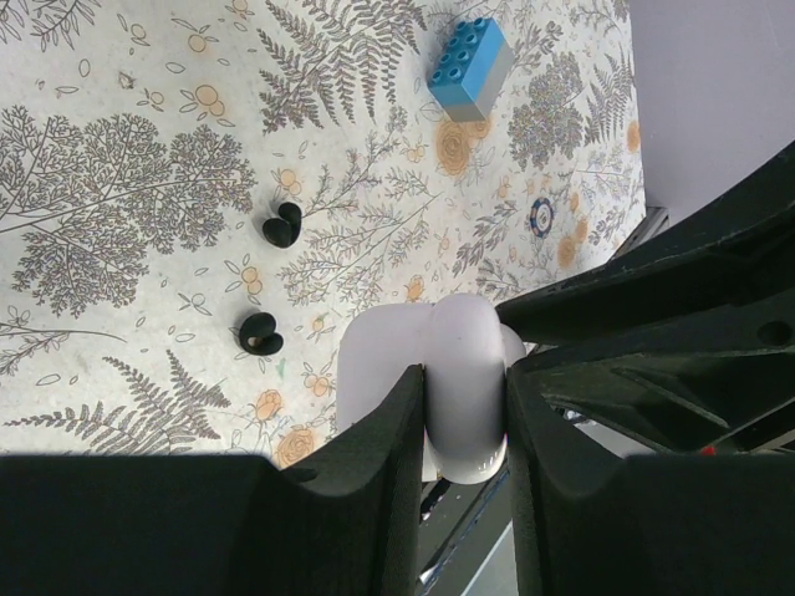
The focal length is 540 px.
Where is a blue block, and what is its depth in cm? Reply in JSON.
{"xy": [473, 46], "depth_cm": 38.5}
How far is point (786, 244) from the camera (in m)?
0.17
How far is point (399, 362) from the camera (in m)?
0.15
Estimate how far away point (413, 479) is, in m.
0.10
